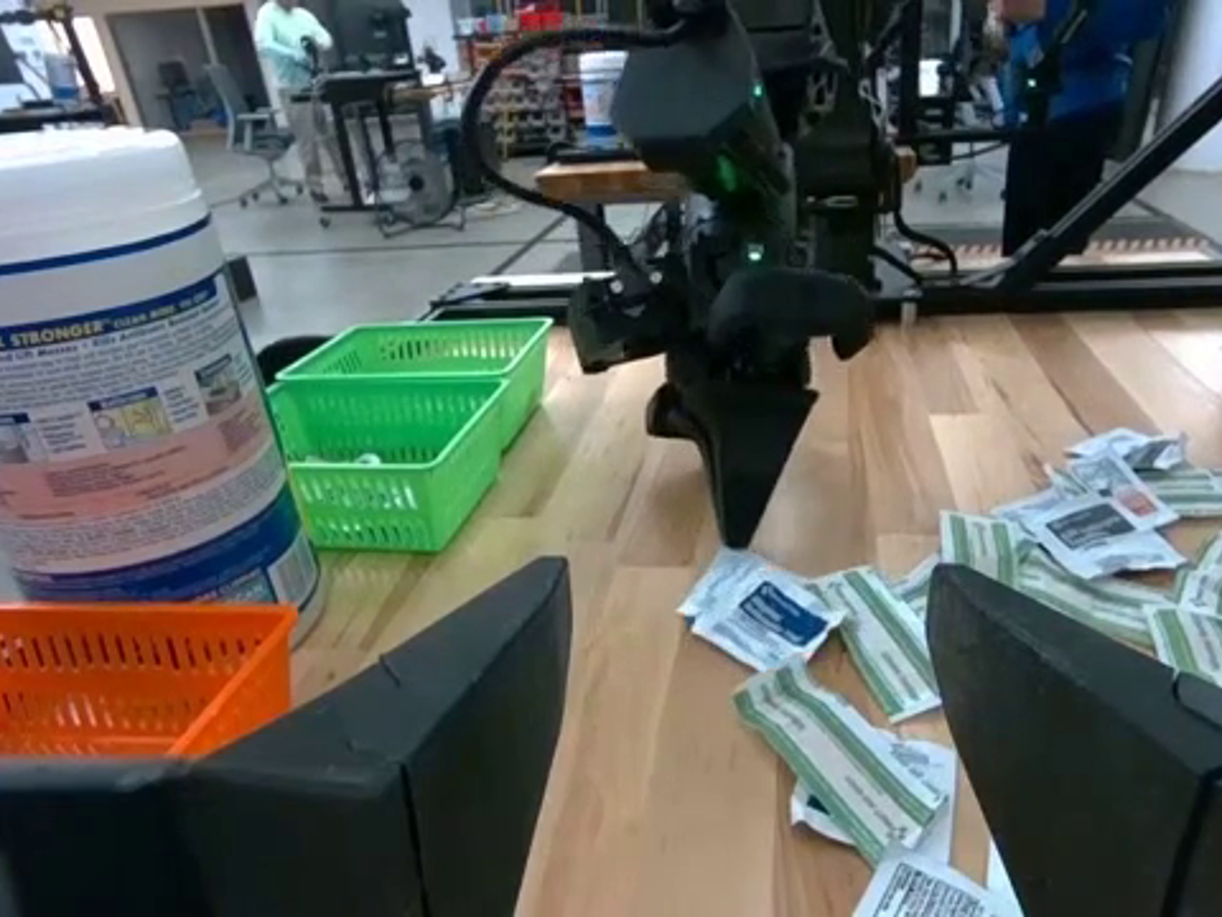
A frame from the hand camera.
Which of the green bin at (416, 421) and the green-and-white strip at (813, 727) is at the greater distance from the camera? -> The green bin is farther.
Guess the length of the green-and-white strip at (813, 727). -> I'd guess 8.4cm.
distance the green-and-white strip at (813, 727) and the green bin at (416, 421) -> I get 33.1cm.
